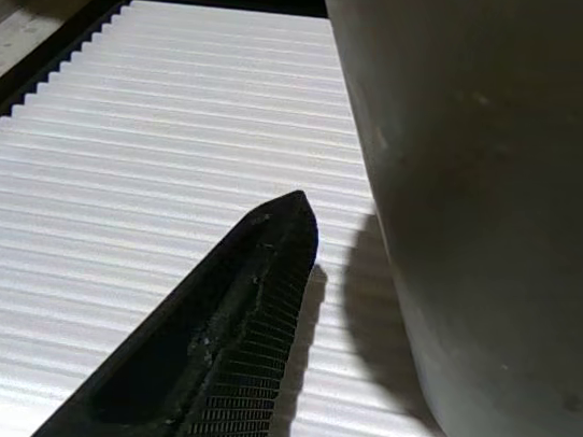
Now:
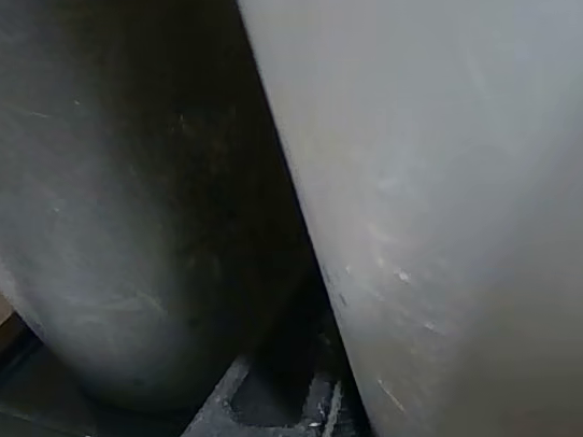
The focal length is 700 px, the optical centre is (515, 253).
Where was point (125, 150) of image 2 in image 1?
out of view
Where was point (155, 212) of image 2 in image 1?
out of view
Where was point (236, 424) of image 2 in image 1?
on the gripper
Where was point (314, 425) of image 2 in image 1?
on the gripper
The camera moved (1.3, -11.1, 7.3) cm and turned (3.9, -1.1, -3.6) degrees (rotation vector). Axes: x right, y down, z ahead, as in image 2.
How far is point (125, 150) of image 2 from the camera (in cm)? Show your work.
In image 1: out of view, so can't triangulate
Depth ≈ 10.9 cm
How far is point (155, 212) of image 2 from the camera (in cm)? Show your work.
In image 1: out of view, so can't triangulate
Depth ≈ 12.0 cm
